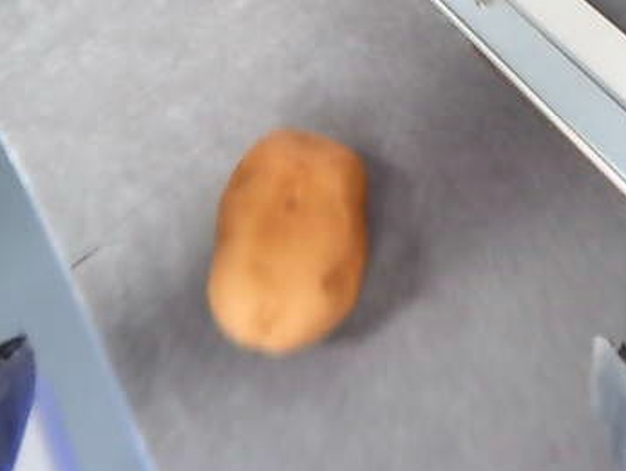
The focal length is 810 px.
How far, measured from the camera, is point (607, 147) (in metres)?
0.277

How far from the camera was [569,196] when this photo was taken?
1.055 feet

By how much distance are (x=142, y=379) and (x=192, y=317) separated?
0.117 ft

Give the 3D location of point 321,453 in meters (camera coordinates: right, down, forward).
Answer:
(0.003, 0.087, 0.330)

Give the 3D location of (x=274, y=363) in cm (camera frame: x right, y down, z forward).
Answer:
(-1.6, 5.4, 35.0)

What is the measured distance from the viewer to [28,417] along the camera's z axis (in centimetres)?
10.9

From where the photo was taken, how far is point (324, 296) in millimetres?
306

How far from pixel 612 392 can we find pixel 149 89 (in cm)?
34.9

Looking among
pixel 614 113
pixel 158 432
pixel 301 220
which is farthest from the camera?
pixel 158 432

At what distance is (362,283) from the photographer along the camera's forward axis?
344 millimetres

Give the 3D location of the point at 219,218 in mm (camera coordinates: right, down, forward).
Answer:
(-37, -7, 321)

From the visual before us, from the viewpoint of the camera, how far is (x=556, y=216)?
1.054ft

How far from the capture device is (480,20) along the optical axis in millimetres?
312

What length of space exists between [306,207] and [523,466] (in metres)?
0.123

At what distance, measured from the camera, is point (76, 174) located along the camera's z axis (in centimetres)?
42.6

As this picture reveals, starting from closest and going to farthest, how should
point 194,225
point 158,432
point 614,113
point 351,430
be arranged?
point 614,113
point 351,430
point 158,432
point 194,225

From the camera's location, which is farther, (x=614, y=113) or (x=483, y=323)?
(x=483, y=323)

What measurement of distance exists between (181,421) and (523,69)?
0.205 meters

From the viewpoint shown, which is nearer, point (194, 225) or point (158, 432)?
point (158, 432)

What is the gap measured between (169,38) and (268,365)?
0.611ft

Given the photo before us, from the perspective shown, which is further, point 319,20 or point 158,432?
point 319,20

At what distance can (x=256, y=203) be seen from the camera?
311mm

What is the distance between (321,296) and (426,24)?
0.145 m
